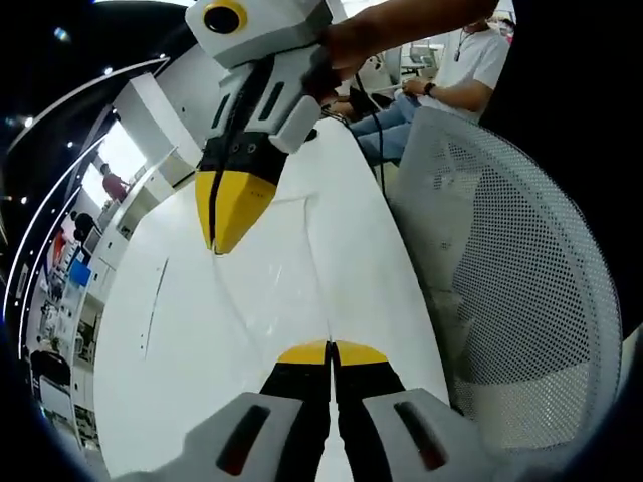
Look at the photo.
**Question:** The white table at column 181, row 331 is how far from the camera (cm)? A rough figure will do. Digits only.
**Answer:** 33

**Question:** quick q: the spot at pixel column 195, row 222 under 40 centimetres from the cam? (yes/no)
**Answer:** no

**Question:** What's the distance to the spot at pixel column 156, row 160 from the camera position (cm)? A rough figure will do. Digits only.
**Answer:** 293

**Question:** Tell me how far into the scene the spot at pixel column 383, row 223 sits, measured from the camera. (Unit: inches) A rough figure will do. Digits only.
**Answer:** 13

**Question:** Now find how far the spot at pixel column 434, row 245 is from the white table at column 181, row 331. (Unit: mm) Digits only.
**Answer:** 476

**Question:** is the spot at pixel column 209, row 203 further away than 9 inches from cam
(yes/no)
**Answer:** no

